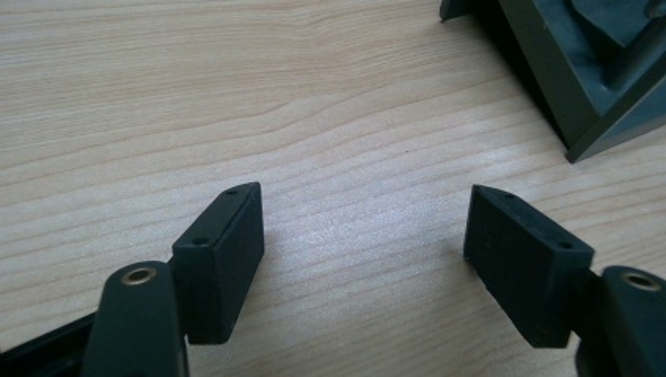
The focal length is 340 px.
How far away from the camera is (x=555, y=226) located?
7.0 centimetres

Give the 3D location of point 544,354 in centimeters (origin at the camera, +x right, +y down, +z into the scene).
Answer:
(6.0, 4.7, 9.7)

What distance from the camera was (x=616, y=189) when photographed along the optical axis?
0.123m

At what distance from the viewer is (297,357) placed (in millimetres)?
96

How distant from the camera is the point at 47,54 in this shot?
14.9 cm

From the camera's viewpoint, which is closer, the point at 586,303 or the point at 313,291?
the point at 586,303

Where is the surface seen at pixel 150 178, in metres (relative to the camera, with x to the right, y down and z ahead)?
(-0.065, -0.004, 0.121)

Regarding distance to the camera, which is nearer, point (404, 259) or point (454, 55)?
point (404, 259)

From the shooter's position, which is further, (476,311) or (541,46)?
(541,46)

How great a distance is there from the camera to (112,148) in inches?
4.99

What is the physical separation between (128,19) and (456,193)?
17.0 centimetres

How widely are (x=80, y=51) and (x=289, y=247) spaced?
0.133m

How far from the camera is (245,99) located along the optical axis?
140 mm

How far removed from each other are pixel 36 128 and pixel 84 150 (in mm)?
23

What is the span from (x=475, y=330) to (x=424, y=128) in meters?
0.075

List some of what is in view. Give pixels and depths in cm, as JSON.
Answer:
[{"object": "basket", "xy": [581, 87], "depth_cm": 11.7}]

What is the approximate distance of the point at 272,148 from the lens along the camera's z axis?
0.423 ft

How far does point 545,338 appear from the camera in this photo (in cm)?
6.8
